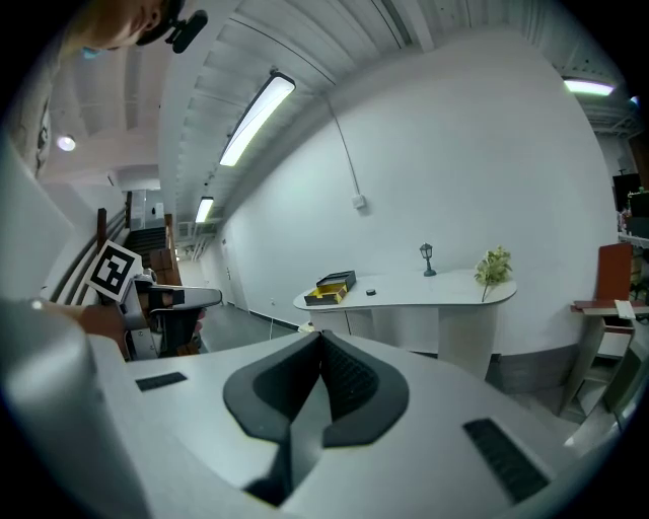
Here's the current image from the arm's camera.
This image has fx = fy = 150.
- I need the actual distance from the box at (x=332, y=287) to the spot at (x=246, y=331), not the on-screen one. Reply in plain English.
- The straight-line distance between the box at (x=332, y=287) and the spot at (x=246, y=331) is 2.055 m.
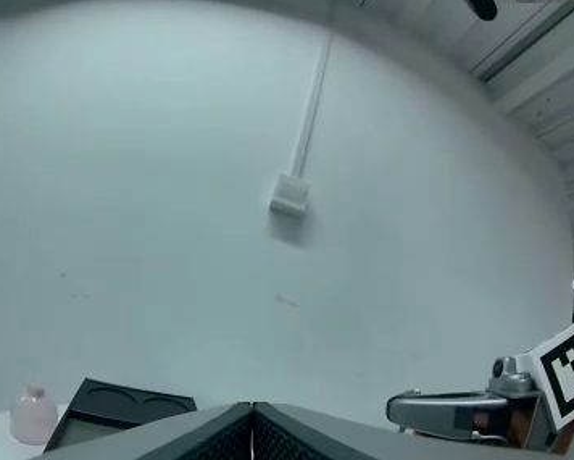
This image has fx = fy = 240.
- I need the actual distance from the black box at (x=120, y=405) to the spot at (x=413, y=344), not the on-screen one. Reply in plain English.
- The straight-line distance between the black box at (x=120, y=405) and the spot at (x=413, y=344) is 0.765 m.
